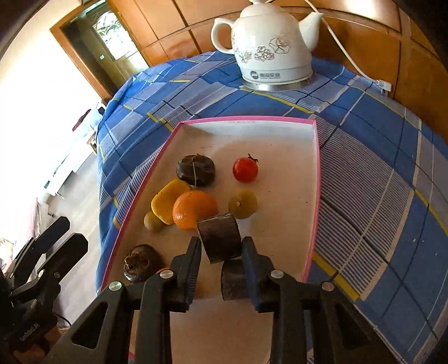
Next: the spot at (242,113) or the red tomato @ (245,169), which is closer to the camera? the red tomato @ (245,169)
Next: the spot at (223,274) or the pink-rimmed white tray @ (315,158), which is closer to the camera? the spot at (223,274)
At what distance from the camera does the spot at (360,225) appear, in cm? 12.1 centimeters from the camera.
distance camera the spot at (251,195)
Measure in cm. 14.8 centimeters from the camera.
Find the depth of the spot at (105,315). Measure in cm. 4.4 centimeters, roughly.
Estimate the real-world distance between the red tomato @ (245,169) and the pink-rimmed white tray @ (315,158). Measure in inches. Roughly 2.8 inches in a straight line.
